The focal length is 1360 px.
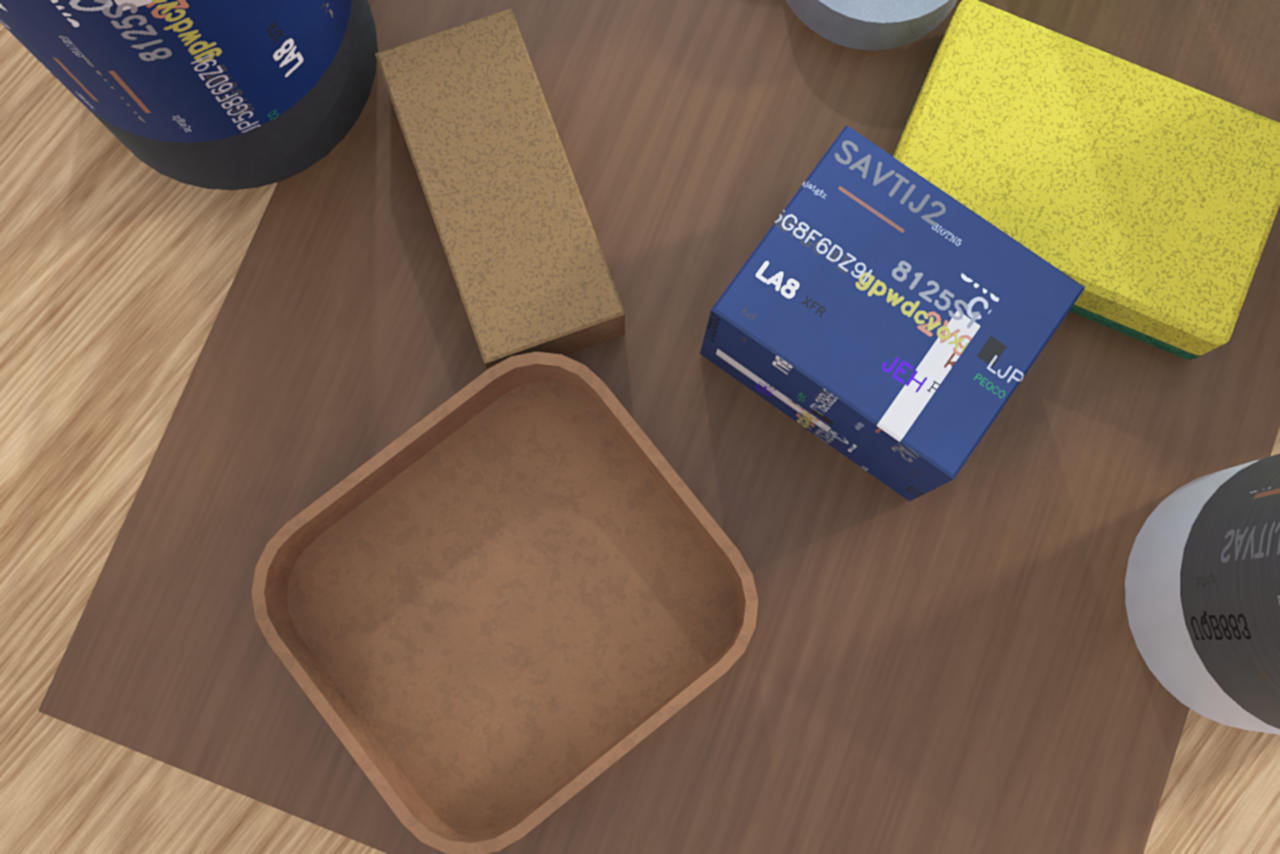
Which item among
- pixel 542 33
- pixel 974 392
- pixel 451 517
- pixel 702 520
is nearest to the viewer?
pixel 974 392

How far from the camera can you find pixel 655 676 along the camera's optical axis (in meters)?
0.389

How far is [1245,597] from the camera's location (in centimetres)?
32.0

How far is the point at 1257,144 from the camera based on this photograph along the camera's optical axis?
0.394m

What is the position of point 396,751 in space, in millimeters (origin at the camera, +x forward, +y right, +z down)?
(385, -69, 92)

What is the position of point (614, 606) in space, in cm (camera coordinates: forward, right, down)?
(39.2, -0.7, 5.2)

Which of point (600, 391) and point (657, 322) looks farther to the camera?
point (657, 322)

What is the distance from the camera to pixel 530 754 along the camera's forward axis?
0.385 m

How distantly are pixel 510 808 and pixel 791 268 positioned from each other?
6.66 inches

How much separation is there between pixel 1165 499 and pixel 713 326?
0.147 m

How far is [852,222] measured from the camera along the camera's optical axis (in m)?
0.356

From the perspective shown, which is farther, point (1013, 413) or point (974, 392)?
point (1013, 413)

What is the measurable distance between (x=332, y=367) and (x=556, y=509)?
0.261 ft

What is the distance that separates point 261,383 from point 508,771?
135 mm

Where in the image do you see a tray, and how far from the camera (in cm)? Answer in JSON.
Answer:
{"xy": [504, 602], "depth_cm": 39.2}

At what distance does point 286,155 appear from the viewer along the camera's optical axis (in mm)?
400

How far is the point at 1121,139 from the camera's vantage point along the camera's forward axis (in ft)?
1.291

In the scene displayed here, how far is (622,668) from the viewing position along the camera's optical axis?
0.389m
